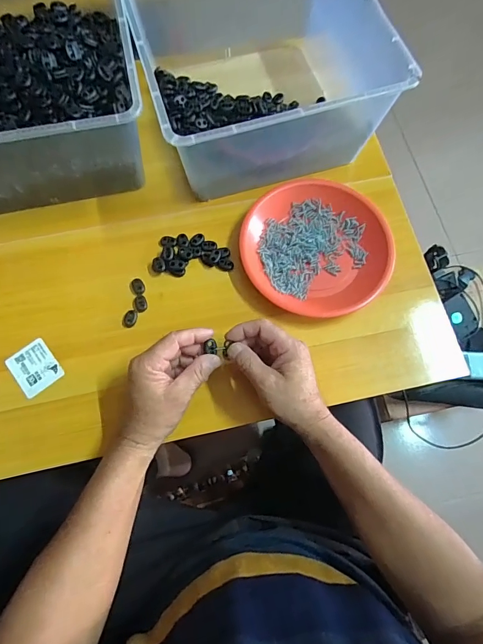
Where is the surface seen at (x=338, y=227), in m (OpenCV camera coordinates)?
(0.132, -0.130, 0.518)

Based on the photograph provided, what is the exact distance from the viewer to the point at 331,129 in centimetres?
49.1

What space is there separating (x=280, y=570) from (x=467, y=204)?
1.316 meters

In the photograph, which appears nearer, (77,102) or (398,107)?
(77,102)

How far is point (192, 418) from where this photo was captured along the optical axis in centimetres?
43.6

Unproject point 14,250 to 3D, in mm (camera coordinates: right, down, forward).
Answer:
(-285, -90, 475)

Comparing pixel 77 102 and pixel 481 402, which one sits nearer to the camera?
pixel 77 102

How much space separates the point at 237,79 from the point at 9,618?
28.19 inches

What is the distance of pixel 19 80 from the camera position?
0.467 metres

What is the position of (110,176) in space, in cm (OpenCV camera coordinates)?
(-17.1, -19.0, 49.5)

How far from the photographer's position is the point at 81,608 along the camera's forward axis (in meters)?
0.325

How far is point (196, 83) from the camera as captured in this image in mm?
581

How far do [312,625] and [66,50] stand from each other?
0.659m

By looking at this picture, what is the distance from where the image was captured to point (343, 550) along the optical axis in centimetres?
42.7

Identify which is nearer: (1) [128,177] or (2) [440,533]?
(2) [440,533]

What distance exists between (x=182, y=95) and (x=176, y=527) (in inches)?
23.66

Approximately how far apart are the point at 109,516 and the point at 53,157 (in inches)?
16.25

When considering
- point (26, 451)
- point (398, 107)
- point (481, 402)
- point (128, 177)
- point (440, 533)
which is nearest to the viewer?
point (440, 533)

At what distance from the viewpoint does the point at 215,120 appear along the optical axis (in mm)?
547

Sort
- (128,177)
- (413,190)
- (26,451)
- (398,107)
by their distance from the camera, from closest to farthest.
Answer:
(26,451)
(128,177)
(413,190)
(398,107)

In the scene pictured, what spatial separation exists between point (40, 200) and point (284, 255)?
1.105 ft

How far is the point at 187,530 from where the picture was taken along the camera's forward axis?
1.585ft

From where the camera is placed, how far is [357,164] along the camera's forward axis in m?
0.588
